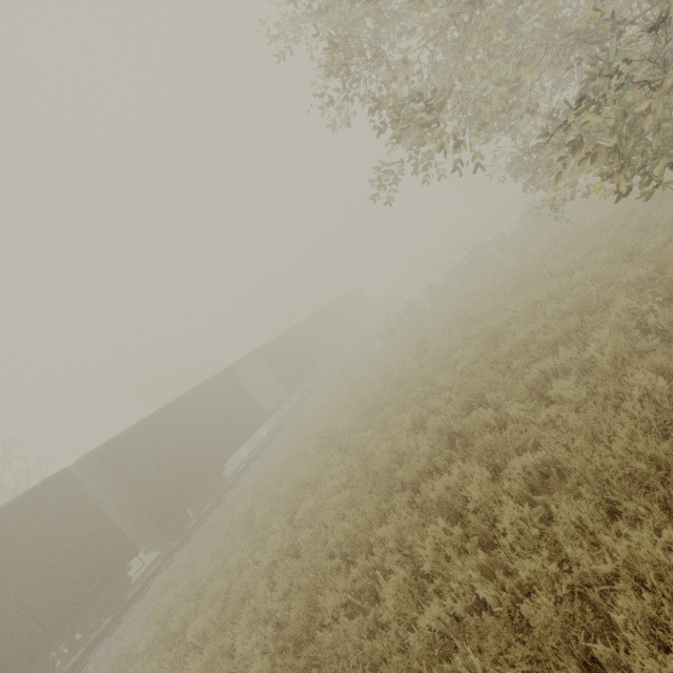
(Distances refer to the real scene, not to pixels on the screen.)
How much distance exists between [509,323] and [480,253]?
11.8 m

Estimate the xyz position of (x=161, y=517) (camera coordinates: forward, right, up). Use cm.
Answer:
(1215, -632, -655)

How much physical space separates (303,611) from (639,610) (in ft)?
14.6

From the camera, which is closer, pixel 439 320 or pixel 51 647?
pixel 51 647

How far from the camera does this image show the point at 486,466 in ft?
17.6

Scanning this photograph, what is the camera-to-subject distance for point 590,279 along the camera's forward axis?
26.2 feet

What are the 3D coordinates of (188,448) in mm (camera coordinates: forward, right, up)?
(14453, -6346, -4810)

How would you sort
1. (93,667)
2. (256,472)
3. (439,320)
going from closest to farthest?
(93,667) < (256,472) < (439,320)

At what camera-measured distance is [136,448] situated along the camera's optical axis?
12906mm

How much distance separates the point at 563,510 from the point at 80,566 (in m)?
12.7

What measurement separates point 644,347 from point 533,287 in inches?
252

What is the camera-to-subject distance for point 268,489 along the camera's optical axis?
1191 cm

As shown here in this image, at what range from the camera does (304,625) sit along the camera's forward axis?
4816mm

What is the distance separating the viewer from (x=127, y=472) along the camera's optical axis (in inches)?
481

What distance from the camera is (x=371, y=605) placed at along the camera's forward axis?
4.91 m

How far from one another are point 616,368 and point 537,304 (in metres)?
4.64

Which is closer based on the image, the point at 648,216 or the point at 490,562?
the point at 490,562

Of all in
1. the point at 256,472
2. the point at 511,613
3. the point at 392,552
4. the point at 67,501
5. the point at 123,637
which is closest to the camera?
the point at 511,613

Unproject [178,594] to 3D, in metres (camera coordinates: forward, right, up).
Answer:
(9.59, -4.51, -7.36)

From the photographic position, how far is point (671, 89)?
4.20 meters

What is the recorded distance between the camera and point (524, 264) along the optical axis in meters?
13.9

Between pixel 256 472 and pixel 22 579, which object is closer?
pixel 22 579
